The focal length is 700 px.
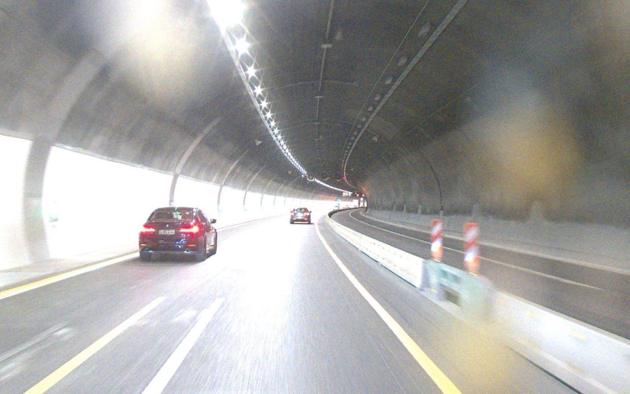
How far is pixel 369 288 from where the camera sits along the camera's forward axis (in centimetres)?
1343

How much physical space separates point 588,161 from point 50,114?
16935mm

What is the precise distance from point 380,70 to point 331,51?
3.72 metres

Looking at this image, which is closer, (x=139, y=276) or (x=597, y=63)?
(x=139, y=276)

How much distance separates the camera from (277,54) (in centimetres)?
3056

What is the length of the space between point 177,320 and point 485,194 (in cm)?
2972

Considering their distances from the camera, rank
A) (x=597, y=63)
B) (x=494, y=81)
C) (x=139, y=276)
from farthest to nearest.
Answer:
(x=494, y=81) > (x=597, y=63) > (x=139, y=276)

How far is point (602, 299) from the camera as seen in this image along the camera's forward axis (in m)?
12.2

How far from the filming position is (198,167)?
43892 mm

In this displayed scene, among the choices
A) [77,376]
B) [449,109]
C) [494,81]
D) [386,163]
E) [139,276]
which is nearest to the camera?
[77,376]

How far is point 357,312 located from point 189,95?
67.3 ft

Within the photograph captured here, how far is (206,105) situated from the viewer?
109 feet

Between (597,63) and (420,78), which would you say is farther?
(420,78)

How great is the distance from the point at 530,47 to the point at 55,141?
47.0 ft

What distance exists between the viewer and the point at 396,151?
57.3 meters

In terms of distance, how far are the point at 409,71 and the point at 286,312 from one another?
75.4 feet

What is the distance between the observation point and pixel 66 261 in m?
18.5

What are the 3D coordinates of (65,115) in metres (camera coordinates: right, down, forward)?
(-6.80, -2.12, 18.99)

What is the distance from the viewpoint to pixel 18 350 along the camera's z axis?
24.1ft

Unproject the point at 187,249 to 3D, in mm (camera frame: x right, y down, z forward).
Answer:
(-3260, 1281, 17846)

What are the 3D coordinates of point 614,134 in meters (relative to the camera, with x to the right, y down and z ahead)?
(8.93, -1.79, 21.11)

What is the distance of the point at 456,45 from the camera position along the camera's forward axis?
83.9ft

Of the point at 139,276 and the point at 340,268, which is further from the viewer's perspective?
the point at 340,268
